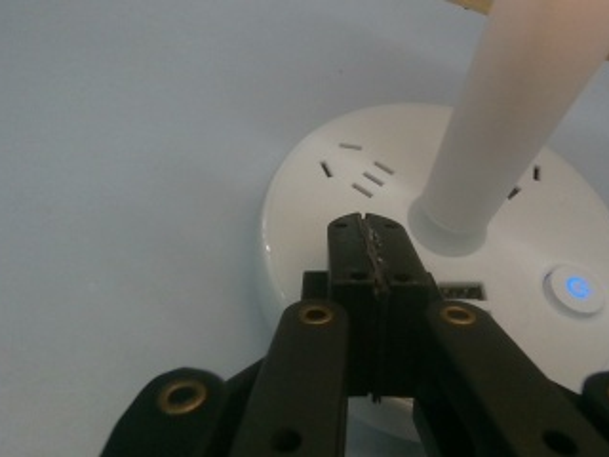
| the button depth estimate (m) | 0.12 |
